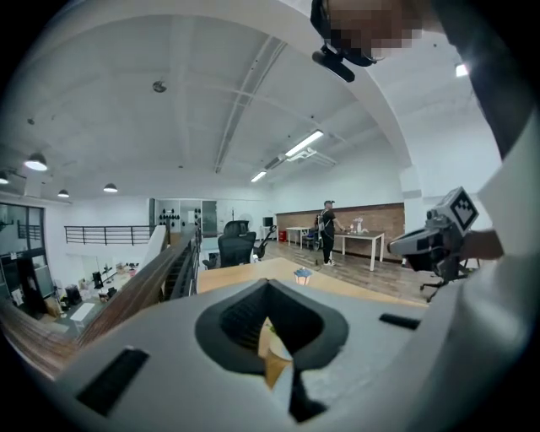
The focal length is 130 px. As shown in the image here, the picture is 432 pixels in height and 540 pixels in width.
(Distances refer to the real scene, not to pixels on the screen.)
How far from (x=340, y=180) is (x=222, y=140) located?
139.87 inches

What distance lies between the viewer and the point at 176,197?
4618 mm

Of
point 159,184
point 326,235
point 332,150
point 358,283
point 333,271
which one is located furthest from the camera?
point 159,184

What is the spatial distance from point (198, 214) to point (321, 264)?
17.735 ft

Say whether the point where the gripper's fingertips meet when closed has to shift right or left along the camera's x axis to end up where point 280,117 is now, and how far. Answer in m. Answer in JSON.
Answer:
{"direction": "right", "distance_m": 0.266}

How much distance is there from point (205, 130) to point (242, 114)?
123.2 cm

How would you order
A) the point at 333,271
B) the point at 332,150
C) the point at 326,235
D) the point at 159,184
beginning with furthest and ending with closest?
the point at 159,184
the point at 332,150
the point at 326,235
the point at 333,271

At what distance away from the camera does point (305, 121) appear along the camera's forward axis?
2.529 metres

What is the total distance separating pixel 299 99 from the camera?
191.4cm

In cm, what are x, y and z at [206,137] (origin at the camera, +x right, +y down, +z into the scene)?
(-172.1, -218.4, 299.0)

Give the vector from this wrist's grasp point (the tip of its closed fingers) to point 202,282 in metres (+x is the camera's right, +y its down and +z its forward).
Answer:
(-0.454, 0.401, 0.643)

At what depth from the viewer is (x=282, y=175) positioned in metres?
5.501

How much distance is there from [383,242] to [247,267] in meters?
3.316

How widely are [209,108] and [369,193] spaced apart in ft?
13.871

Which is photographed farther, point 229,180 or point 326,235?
point 229,180

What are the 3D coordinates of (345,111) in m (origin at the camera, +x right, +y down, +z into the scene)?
(1.634, -2.210, 2.001)

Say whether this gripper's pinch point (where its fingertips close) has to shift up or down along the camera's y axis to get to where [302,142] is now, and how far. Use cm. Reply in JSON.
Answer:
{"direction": "up", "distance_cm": 170.5}

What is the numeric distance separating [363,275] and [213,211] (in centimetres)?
588.7

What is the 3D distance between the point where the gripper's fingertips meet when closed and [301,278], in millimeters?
474

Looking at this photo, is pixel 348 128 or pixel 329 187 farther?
pixel 329 187

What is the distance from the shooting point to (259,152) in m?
4.012

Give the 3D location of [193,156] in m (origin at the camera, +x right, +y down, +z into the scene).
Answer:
(-2.639, -2.095, 3.874)

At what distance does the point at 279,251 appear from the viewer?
4.106 m

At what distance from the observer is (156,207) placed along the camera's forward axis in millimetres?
4703

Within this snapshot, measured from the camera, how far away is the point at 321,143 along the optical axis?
3162 mm

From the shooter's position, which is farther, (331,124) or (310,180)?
(310,180)

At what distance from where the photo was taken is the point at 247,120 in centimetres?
250.7
